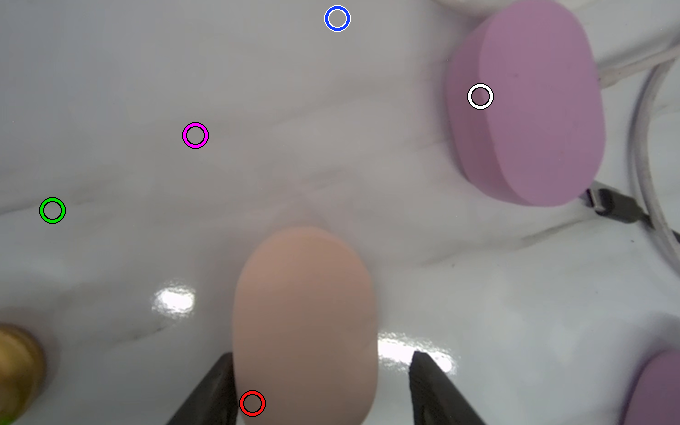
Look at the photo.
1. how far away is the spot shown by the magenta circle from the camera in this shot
9.2 centimeters
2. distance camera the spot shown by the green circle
8.6 centimeters
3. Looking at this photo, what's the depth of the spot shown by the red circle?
8.1 centimeters
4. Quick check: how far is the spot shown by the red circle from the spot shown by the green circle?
7.8 centimeters
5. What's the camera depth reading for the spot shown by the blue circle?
9.6 centimeters
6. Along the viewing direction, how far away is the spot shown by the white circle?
8.8 centimeters
